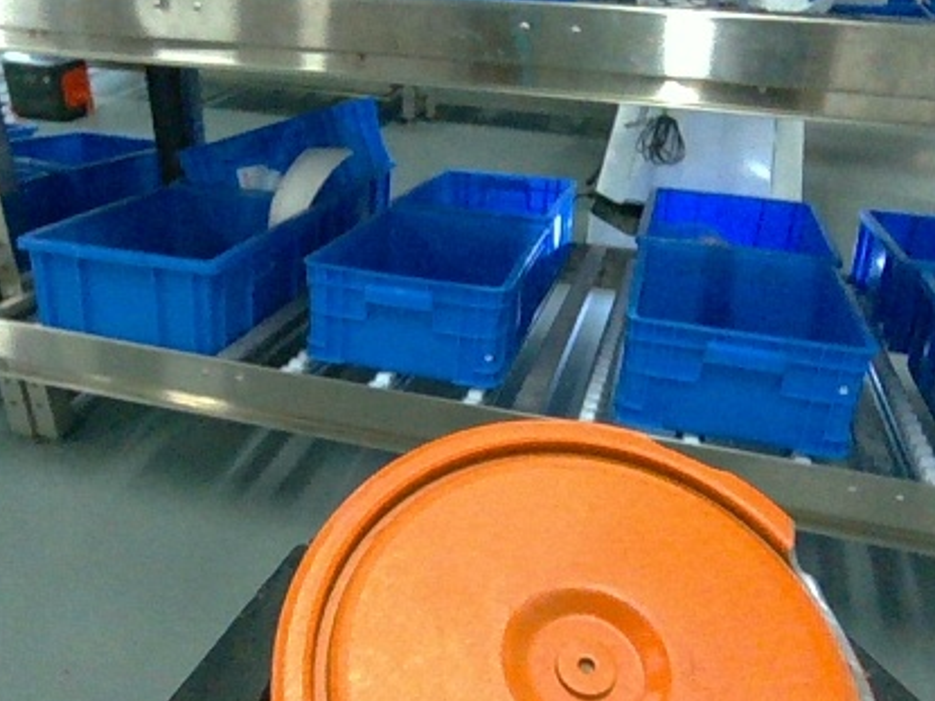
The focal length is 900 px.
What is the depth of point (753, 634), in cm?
6.8
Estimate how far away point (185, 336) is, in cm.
144.9
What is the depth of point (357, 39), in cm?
108.8
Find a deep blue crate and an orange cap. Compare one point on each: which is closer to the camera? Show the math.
Deep blue crate: pixel (749, 341), depth ≈ 121.7 cm
Orange cap: pixel (559, 657), depth ≈ 6.7 cm
Compare the depths: 6.7 < 121.7
Answer: orange cap
